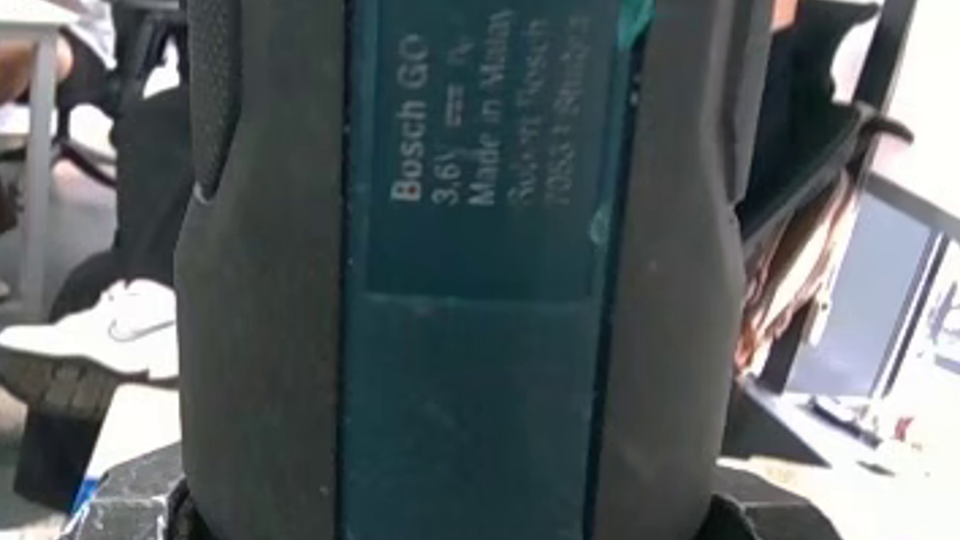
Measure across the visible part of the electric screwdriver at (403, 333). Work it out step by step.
Actual size ≈ 3.6 cm
Edges: (182, 330), (732, 338)
Size in pixels = sqrt((732 - 182)^2 + (338 - 330)^2) = 550 px
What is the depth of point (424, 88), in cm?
5.9
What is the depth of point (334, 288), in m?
0.063
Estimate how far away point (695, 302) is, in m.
0.064
